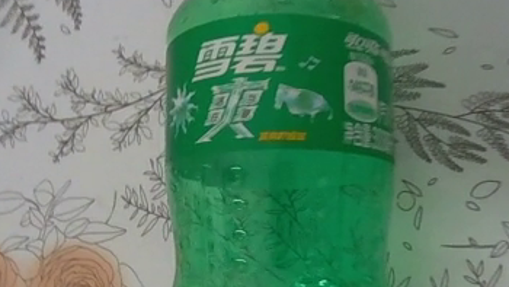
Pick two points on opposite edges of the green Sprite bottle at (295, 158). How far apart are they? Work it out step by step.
Real span ~ 5.7 cm
Opposite edges: (165, 158), (394, 158)
Apparent span = 394 - 165 = 229 px
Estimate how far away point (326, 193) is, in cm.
13.0
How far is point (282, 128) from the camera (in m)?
0.126
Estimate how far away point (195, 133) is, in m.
0.133
